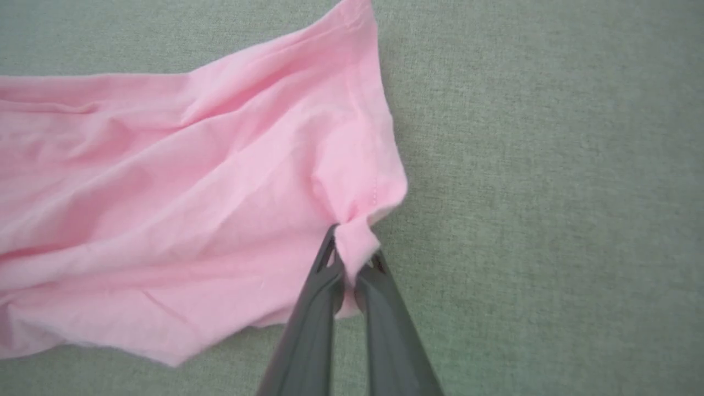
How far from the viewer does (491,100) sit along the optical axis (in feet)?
0.50

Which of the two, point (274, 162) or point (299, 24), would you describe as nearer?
point (274, 162)

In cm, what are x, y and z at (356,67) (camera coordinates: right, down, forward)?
(0.2, -9.1, 16.2)

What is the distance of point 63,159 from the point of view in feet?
0.52

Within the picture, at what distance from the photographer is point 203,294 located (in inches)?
5.27

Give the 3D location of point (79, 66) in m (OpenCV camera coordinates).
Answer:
(-0.218, -0.123, 0.205)

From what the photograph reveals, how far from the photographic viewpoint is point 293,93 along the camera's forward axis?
0.16 m

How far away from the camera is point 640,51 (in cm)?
15.8

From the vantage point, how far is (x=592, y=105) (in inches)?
5.81

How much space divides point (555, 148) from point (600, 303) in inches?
3.11

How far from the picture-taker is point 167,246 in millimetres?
133

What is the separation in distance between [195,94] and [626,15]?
28.9 cm

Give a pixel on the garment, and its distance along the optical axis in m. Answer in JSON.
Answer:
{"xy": [164, 192], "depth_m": 0.150}

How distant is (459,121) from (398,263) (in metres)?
0.09

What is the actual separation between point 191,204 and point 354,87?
0.11 m

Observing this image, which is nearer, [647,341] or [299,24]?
[647,341]

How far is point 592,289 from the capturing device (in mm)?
121

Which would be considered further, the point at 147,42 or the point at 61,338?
the point at 147,42
